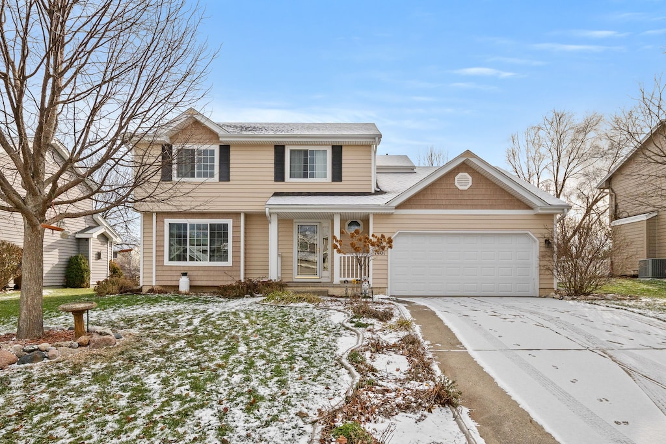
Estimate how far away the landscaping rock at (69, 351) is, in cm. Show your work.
Edge pixels: (58, 351), (78, 349)
Actual span ≈ 29.5 cm
Apparent span = √((78 − 58)² + (351 − 349)²) = 20 px
Focal length ≈ 410 px
Distance from the camera = focal length × actual span ÷ apparent span = 410 × 29.5 ÷ 20 = 604.8 cm
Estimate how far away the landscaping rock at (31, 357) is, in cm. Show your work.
Edge pixels: (17, 363), (45, 355)
Actual span ≈ 41.3 cm
Apparent span = √((45 − 17)² + (363 − 355)²) = 29 px
Distance from the camera = focal length × actual span ÷ apparent span = 410 × 41.3 ÷ 29 = 583.9 cm
